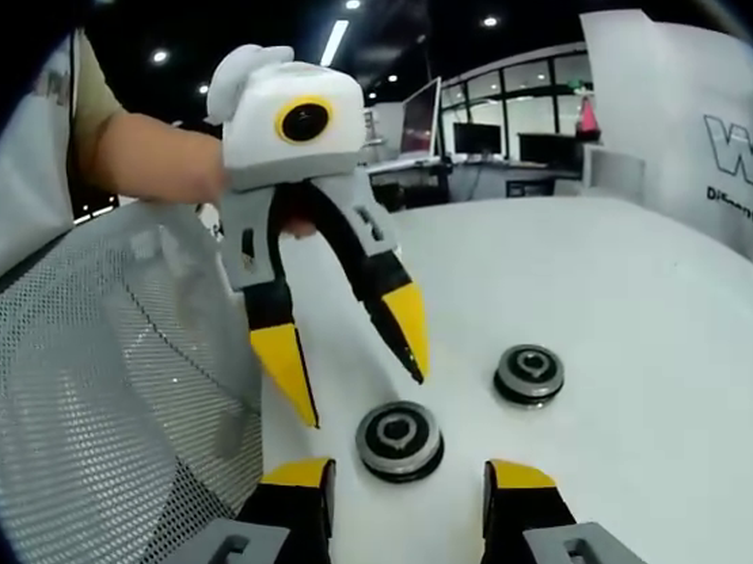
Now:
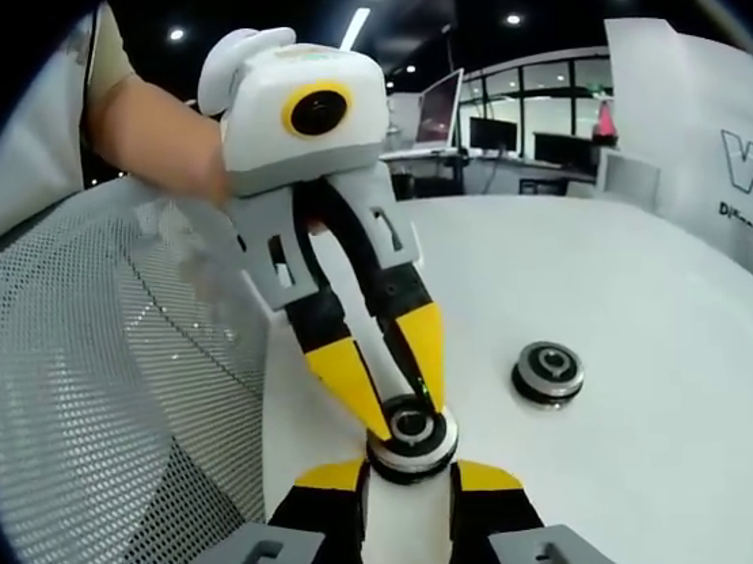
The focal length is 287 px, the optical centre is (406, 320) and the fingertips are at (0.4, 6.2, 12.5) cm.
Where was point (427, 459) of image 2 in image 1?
[412, 461]
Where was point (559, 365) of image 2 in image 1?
[539, 366]
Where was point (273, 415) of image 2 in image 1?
[271, 431]
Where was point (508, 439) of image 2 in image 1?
[491, 440]
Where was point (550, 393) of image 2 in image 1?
[530, 394]
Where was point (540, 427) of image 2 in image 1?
[523, 427]
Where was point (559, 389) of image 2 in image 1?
[540, 389]
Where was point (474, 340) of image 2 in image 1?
[456, 347]
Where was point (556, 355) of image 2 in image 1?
[536, 357]
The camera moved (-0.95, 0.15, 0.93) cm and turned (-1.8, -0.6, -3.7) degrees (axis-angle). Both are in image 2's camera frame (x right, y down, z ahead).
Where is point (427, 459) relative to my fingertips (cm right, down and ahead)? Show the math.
In image 1: (412, 461)
Lens distortion: too large to triangulate
Depth ≈ 11.1 cm
Right of the camera ≈ 0.9 cm
Down from the camera ≈ 5.9 cm
Offset = (right, down, depth) - fingertips = (0.9, 5.9, 11.1) - (0.4, 6.2, 12.5) = (0.5, -0.3, -1.4) cm
Would closing now pinch that exact spot? yes
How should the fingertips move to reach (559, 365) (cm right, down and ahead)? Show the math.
In image 1: (539, 366)
Lens distortion: too large to triangulate
Depth ≈ 14.7 cm
Right of the camera ≈ 8.8 cm
Down from the camera ≈ 2.6 cm
Offset = (right, down, depth) - fingertips = (8.8, 2.6, 14.7) - (0.4, 6.2, 12.5) = (8.4, -3.6, 2.2) cm
Would closing now pinch that exact spot? no
